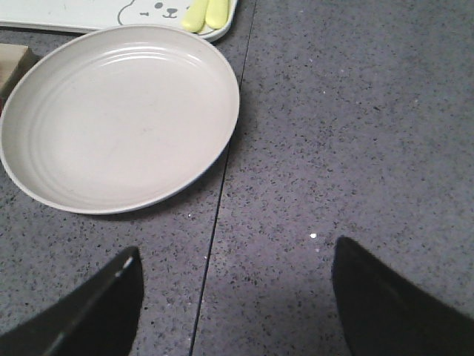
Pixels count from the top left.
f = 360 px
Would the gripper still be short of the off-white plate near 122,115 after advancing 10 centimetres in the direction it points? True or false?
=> True
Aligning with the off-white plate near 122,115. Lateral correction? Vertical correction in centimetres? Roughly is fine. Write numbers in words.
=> Ten centimetres left / zero centimetres up
